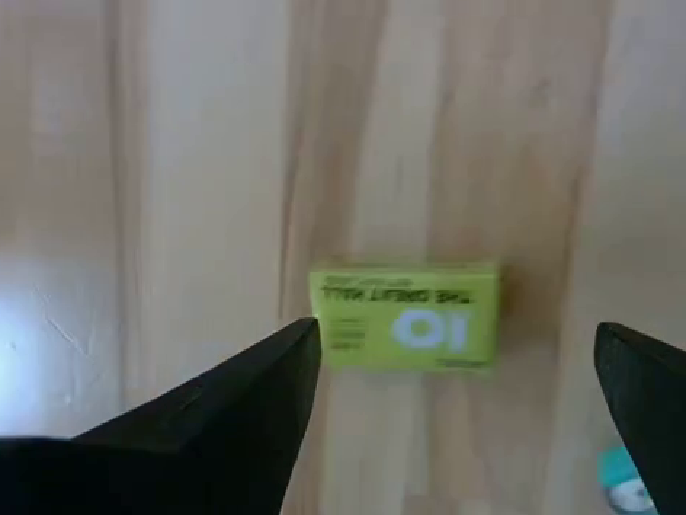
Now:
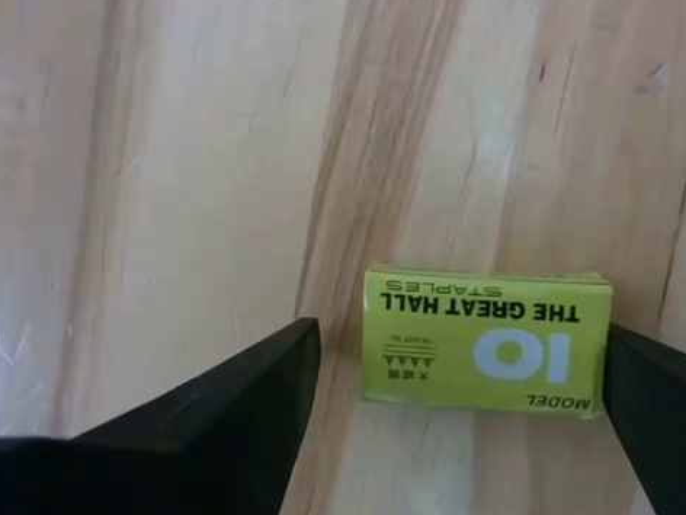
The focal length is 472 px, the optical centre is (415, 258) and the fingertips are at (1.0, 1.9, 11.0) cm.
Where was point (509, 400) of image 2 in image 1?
[423, 363]
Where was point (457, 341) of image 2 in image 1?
[380, 320]
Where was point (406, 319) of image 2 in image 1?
[340, 305]
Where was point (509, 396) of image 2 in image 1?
[423, 360]
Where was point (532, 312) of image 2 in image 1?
[435, 296]
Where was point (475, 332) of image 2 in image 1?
[394, 313]
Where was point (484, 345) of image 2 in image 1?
[401, 322]
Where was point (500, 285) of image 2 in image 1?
[410, 277]
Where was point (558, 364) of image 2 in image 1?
[458, 335]
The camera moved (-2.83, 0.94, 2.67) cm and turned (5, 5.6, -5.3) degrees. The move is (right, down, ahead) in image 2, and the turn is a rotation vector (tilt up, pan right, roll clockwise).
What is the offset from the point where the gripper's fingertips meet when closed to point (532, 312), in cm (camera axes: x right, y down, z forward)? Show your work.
Match in image 1: (435, 296)
Lens distortion: small
Without the rotation = (435, 296) rotated by (-5, -5.6, 5.3) degrees = (383, 337)
Parallax in x = 383 − 532 = -149 px
Pixels from centre = 383 − 415 = -32 px
Depth = (focal length × move right − pixels from centre × move ahead) / parallax = (472 × (-2.83) − (-32) × 2.67) / (-149) = (-1335.76 − (-85.44)) / (-149) = -1250.32 / (-149) = 8.4 cm
Right of the camera = (x − centre x) × depth / focal length = (532 − 415) × 8.4 / 472 = 2.1 cm
Down from the camera = (y − centre y) × depth / focal length = (312 − 258) × 8.4 / 472 = 1.0 cm
From the fingertips = (right, down, depth) − fingertips = (2.1, 1.0, 8.4) − (1.0, 1.9, 11.0) = (1.1, -0.9, -2.6) cm
Would closing now pinch that exact spot? maybe
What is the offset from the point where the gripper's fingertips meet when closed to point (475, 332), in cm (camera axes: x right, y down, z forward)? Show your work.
Match in image 1: (394, 313)
Lens distortion: small
Without the rotation = (394, 313) rotated by (-5, -5.6, 5.3) degrees = (340, 352)
Parallax in x = 340 − 475 = -135 px
Pixels from centre = 340 − 415 = -75 px
Depth = (focal length × move right − pixels from centre × move ahead) / parallax = (472 × (-2.83) − (-75) × 2.67) / (-135) = (-1335.76 − (-200.25)) / (-135) = -1135.51 / (-135) = 8.4 cm
Right of the camera = (x − centre x) × depth / focal length = (475 − 415) × 8.4 / 472 = 1.1 cm
Down from the camera = (y − centre y) × depth / focal length = (332 − 258) × 8.4 / 472 = 1.3 cm
From the fingertips = (right, down, depth) − fingertips = (1.1, 1.3, 8.4) − (1.0, 1.9, 11.0) = (0.1, -0.6, -2.6) cm
Would closing now pinch that exact spot? maybe
